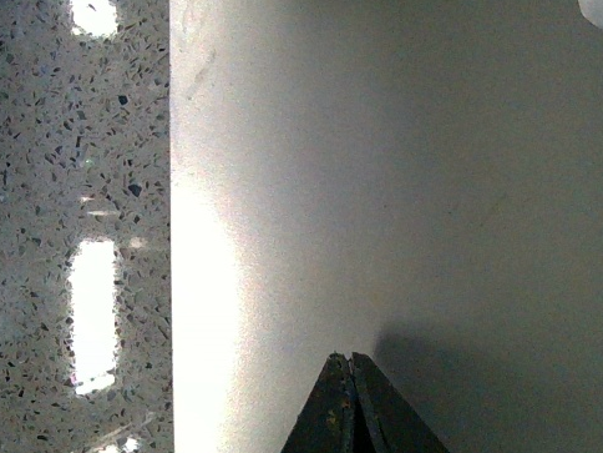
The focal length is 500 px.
Operator: So how far away from us is the surface at (161,79) in this picture?
(A) 8.0 cm (B) 14.1 cm (C) 4.6 cm (D) 24.7 cm
Robot: B
Operator: Checking: how far is the surface at (55,313) from my camera right now?
(A) 24.3 cm (B) 41.9 cm (C) 8.2 cm (D) 14.1 cm
Robot: D
Operator: Distance between the surface at (393,162) and the surface at (54,107) please
(A) 2.2 cm (B) 4.7 cm (C) 9.9 cm (D) 1.0 cm
Robot: C
